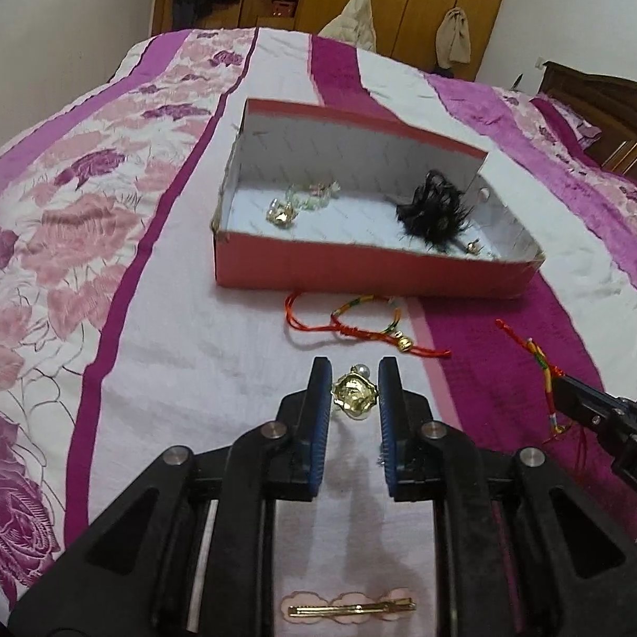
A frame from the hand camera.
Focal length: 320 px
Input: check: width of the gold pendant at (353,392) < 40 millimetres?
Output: yes
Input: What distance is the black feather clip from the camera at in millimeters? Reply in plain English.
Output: Estimated at 303 millimetres.
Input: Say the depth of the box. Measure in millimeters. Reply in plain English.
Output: About 193 millimetres.
